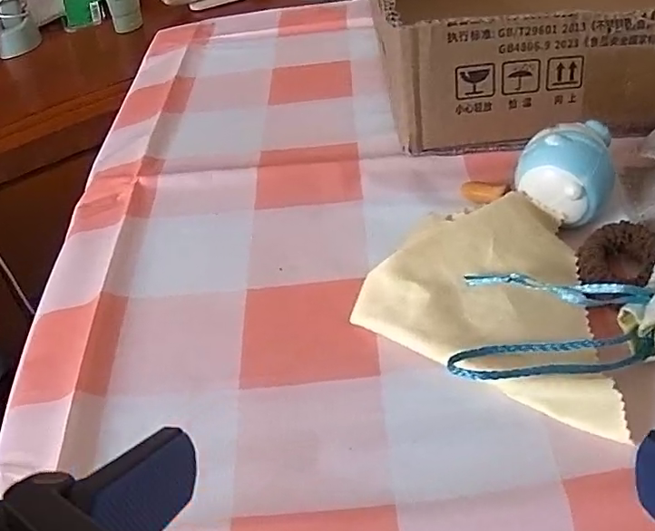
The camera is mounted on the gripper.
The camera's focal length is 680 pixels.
**hey which is further back, the spot at pixel (132, 208) or the spot at pixel (441, 348)**
The spot at pixel (132, 208).

**How far off is the spot at pixel (333, 112) from whoever took this picture?**
~0.400 m.

**how far away is the spot at pixel (336, 75) from the spot at pixel (503, 376)**
~0.280 m.

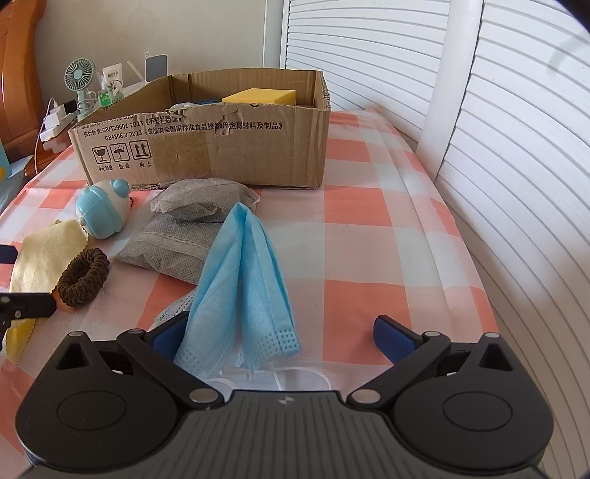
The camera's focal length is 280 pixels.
**hey which is further back, the spot at pixel (379, 387) or the spot at pixel (288, 185)**
The spot at pixel (288, 185).

**How far off is the spot at pixel (365, 130) from whoever took this picture?**
~0.350 m.

**how far away is the spot at pixel (288, 185) from the spot at pixel (481, 349)**
~0.195 m.

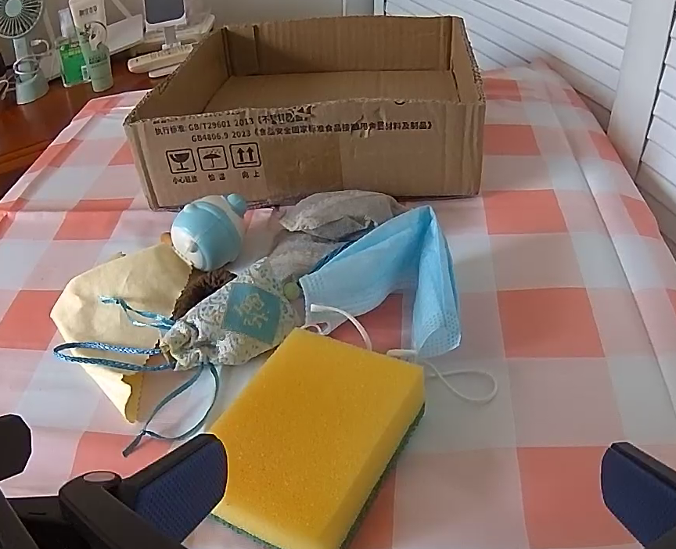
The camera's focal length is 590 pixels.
**hey which is further back, the spot at pixel (235, 283) or the spot at pixel (189, 31)**
The spot at pixel (189, 31).

**How far off is the spot at pixel (380, 371) from whoever took this picture?**
~0.253 m.

**how far away is the spot at pixel (308, 355) from the spot at pixel (235, 283)**
~0.066 m.

